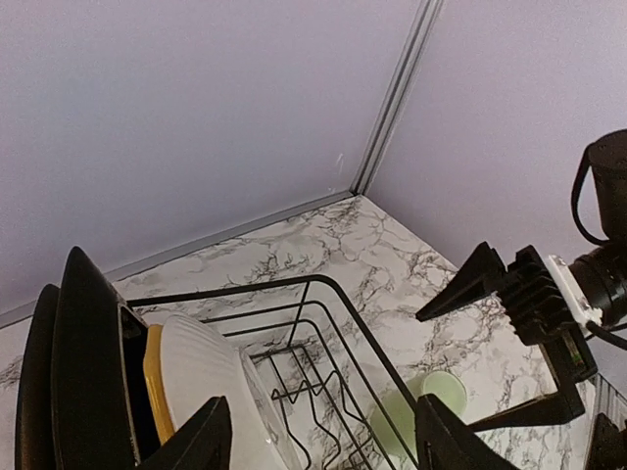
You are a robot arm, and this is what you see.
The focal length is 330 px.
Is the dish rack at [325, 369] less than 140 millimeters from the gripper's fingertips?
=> No.
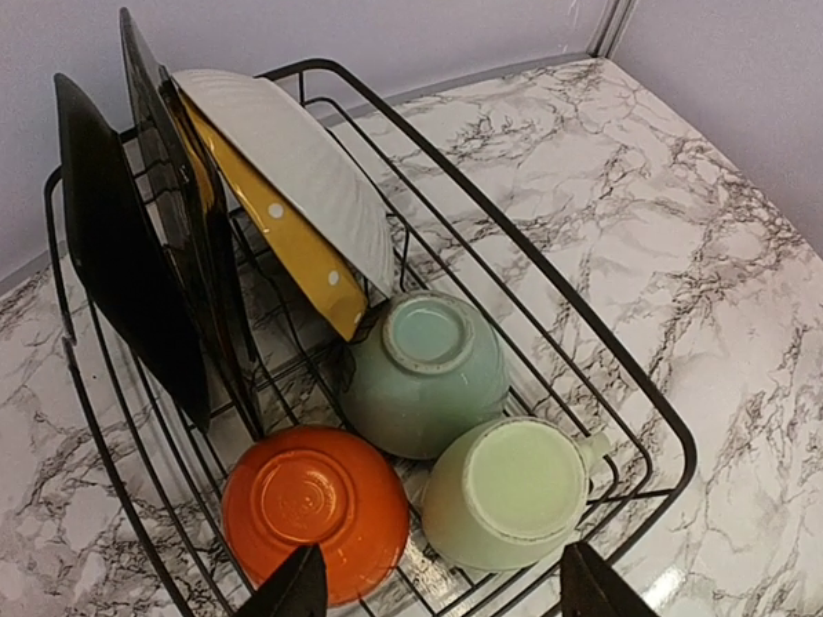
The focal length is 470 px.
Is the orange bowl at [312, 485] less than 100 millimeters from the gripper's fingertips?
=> No.
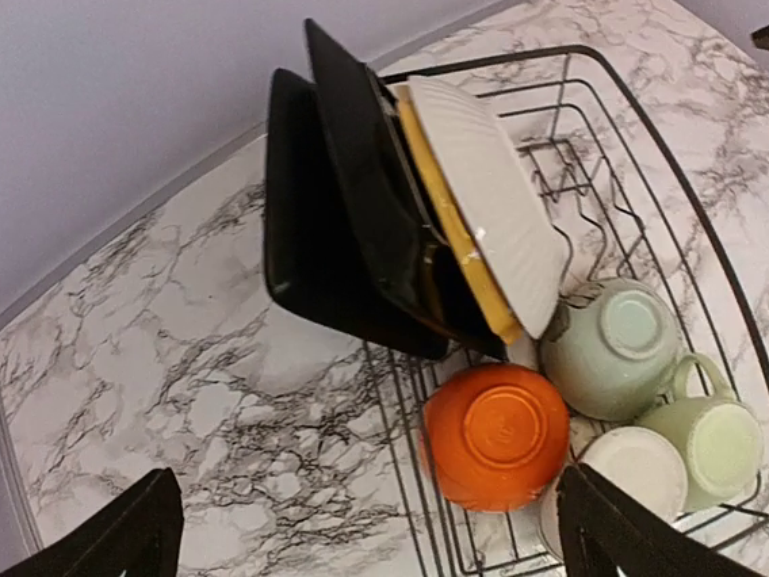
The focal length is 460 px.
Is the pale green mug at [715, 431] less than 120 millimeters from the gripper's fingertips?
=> No.
